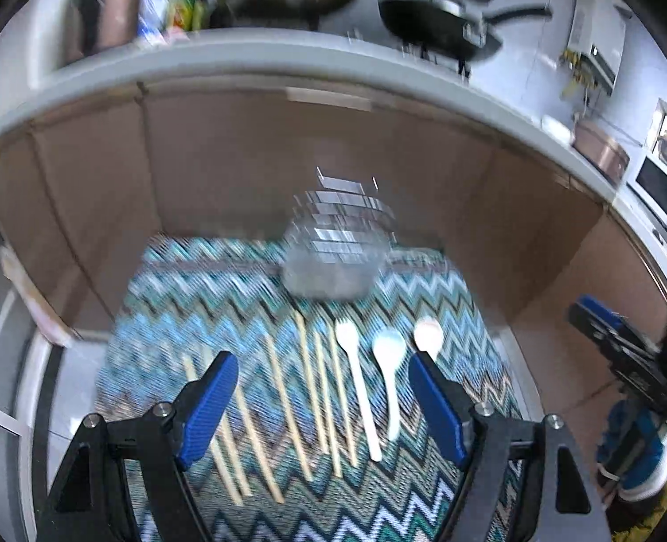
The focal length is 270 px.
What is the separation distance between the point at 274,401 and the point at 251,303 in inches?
5.72

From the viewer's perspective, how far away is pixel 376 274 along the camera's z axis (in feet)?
1.26

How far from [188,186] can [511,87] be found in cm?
120.4

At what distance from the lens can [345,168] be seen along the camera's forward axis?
39.1 centimetres

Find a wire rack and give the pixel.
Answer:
(332, 251)

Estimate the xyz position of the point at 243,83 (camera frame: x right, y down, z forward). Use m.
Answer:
(-0.111, -0.239, 0.270)

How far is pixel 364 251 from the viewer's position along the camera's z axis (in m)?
0.36

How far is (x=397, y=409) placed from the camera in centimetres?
30.7

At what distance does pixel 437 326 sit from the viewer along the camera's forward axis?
39.0 cm

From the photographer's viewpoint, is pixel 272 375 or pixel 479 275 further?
pixel 479 275

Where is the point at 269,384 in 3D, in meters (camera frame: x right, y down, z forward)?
(-0.077, 0.137, 0.300)

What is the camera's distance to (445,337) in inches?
15.76

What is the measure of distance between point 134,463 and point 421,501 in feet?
1.11

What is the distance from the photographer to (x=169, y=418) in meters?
0.07

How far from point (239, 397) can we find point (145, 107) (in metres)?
0.40

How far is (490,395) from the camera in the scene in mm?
338

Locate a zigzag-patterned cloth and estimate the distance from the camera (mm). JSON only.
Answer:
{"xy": [222, 301], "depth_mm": 365}

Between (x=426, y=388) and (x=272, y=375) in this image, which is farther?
(x=272, y=375)

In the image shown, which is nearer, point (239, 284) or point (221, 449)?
point (221, 449)
